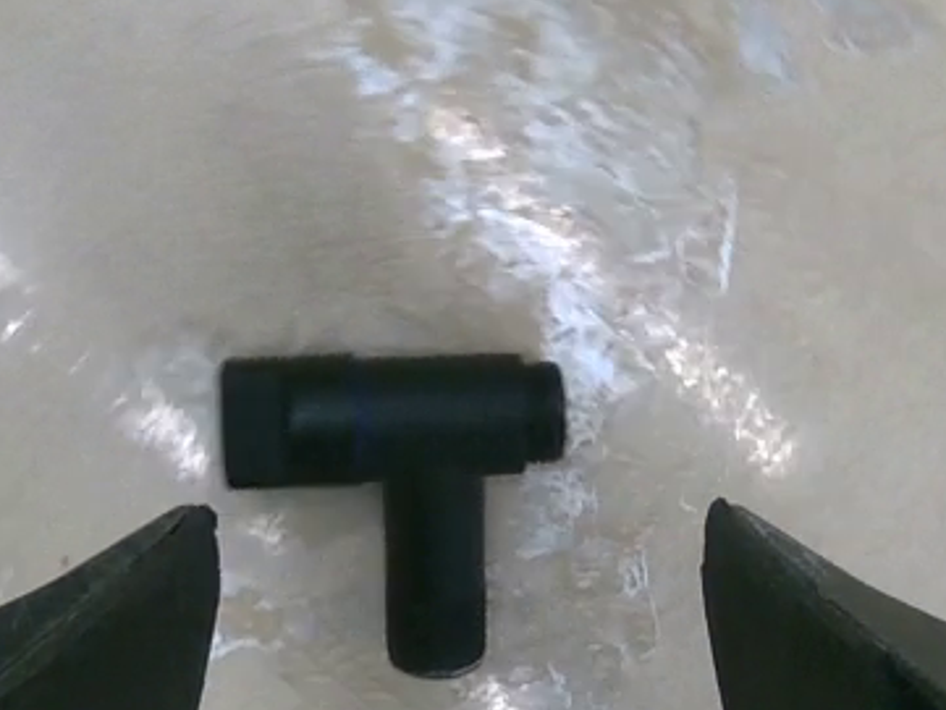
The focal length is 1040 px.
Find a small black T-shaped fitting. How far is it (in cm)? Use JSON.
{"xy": [420, 425], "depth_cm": 19.0}
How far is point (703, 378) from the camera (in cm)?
21.5
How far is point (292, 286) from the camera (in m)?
0.20
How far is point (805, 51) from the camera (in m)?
0.20
